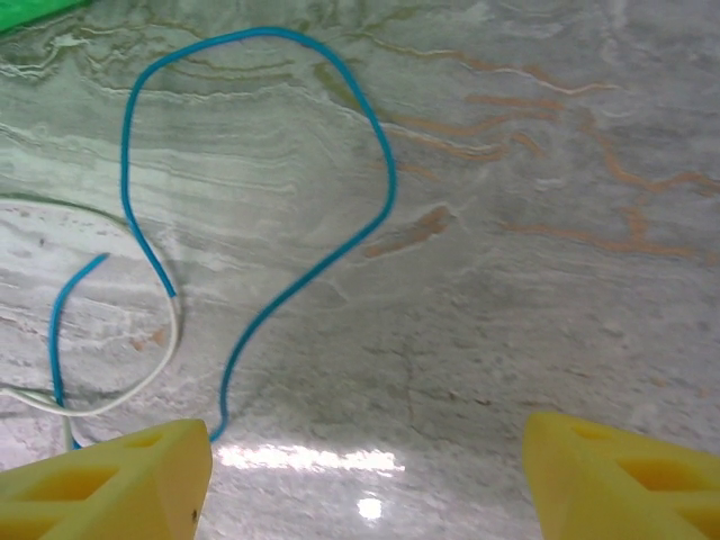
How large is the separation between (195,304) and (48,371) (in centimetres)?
5.5

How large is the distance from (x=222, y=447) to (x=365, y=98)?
0.10m

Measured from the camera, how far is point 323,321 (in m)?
0.12

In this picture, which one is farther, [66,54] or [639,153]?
[66,54]

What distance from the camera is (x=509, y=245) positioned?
106 mm

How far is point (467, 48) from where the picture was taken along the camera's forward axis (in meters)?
0.11

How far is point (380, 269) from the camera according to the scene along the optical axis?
4.43 inches

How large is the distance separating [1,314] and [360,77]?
13.1cm

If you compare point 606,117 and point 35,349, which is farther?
point 35,349

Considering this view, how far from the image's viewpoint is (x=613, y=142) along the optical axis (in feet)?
0.33

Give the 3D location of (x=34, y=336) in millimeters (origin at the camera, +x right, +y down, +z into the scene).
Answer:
(-101, 21, 134)

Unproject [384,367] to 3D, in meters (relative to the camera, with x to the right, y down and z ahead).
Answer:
(0.006, 0.025, 0.113)

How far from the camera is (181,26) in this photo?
4.73 inches

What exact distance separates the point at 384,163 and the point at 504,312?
0.05 meters

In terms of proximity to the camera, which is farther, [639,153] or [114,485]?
[639,153]

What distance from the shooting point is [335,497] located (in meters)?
0.12

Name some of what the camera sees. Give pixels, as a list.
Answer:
- thin whitish cable (127,395)
- blue cable (393,180)

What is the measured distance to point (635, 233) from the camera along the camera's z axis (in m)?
0.10
